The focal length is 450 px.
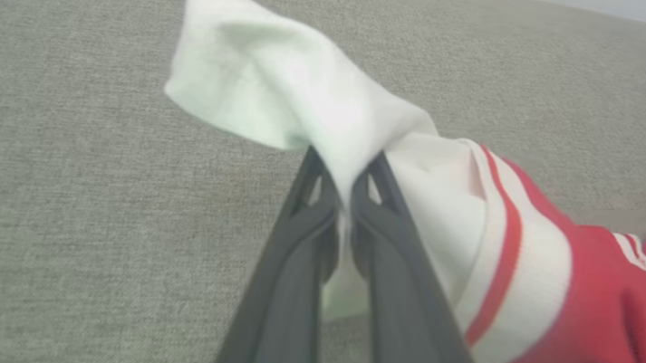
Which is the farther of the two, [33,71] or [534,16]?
[534,16]

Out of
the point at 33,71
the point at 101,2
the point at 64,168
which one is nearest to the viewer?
the point at 64,168

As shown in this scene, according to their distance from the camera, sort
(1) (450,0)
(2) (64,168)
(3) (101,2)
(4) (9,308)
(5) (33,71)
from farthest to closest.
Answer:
1. (1) (450,0)
2. (3) (101,2)
3. (5) (33,71)
4. (2) (64,168)
5. (4) (9,308)

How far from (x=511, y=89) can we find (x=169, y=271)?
231 mm

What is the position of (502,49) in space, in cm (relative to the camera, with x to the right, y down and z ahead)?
(13.5, -9.9, 31.9)

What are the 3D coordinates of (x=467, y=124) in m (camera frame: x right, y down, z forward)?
(0.083, -0.033, 0.251)

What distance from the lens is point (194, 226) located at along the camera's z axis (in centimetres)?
18.2

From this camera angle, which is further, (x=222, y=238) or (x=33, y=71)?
(x=33, y=71)

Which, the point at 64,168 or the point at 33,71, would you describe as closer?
the point at 64,168

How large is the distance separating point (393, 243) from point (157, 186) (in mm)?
137

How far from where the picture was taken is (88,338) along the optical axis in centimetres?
15.4

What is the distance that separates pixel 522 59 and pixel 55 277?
30.9 centimetres

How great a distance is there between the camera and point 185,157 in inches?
7.85

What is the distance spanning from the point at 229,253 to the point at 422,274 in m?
0.119

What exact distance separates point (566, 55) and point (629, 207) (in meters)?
0.154

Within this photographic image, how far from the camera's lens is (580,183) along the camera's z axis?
0.790 ft

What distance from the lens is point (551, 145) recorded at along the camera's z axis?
256 millimetres

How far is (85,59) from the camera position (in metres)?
0.224

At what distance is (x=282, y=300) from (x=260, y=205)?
125mm

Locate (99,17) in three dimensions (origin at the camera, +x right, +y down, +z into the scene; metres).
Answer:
(-0.126, -0.092, 0.247)

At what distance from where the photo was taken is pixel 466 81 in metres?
0.278

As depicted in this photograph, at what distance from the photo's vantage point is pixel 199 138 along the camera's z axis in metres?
0.207

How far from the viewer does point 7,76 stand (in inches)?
8.18
